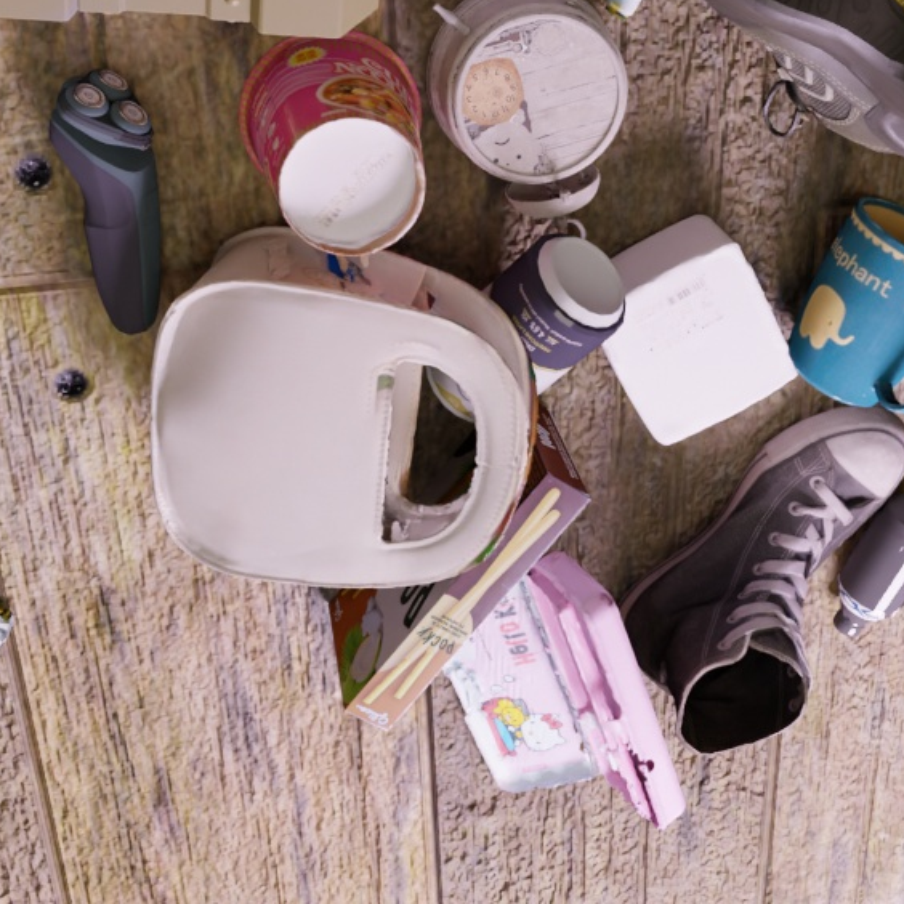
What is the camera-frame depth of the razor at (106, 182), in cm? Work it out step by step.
Opposite edges: (71, 78), (150, 327)
Actual size across the view ~ 13.5 cm
Apparent size = sqrt((150 - 71)**2 + (327 - 78)**2) = 261 px
Focal length ~ 1470 px
Depth = focal length * actual size / apparent size = 1470 * 13.5 / 261 = 76.0 cm
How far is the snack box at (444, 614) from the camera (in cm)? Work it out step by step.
Opposite edges: (570, 455), (341, 686)
Actual size across the view ~ 19.1 cm
Apparent size = sqrt((570 - 341)**2 + (686 - 455)**2) = 325 px
Depth = focal length * actual size / apparent size = 1470 * 19.1 / 325 = 86.4 cm
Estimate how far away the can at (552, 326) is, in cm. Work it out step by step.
Opposite edges: (443, 405), (608, 256)
Actual size across the view ~ 12.3 cm
Apparent size = sqrt((608 - 443)**2 + (405 - 256)**2) = 222 px
Depth = focal length * actual size / apparent size = 1470 * 12.3 / 222 = 81.4 cm
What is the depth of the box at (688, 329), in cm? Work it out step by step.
Opposite edges: (641, 240), (733, 416)
Actual size across the view ~ 11.6 cm
Apparent size = sqrt((733 - 641)**2 + (416 - 240)**2) = 199 px
Depth = focal length * actual size / apparent size = 1470 * 11.6 / 199 = 85.7 cm
